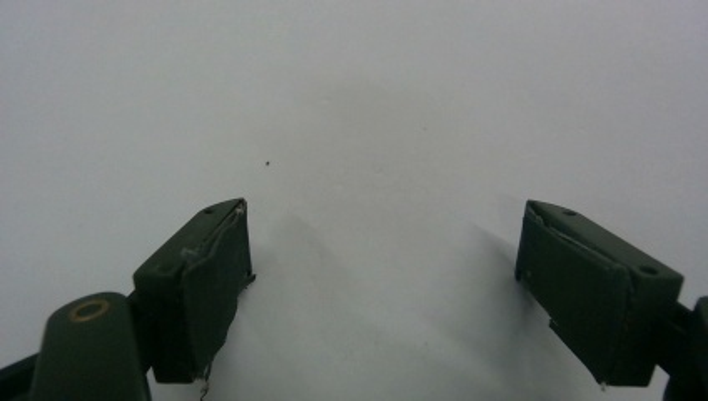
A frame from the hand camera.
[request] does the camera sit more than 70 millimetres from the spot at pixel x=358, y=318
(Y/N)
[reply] Y
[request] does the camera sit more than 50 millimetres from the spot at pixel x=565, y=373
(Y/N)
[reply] Y
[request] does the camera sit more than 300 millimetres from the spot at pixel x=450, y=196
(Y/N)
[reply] N
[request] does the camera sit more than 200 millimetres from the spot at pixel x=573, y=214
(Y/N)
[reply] N
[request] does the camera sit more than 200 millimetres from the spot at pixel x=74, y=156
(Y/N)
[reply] N
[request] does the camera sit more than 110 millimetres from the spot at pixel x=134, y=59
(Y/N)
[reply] Y
